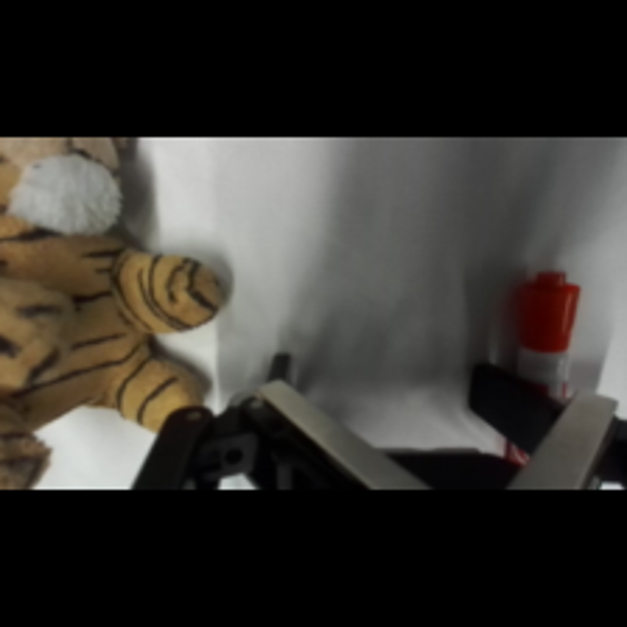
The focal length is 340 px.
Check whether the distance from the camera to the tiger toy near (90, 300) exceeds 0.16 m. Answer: no
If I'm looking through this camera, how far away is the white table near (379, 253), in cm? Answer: 13.7 cm
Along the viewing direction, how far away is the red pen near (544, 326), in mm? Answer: 127 mm
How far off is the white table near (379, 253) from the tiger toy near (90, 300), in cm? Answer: 11.1 cm
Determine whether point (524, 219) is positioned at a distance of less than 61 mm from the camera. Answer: no
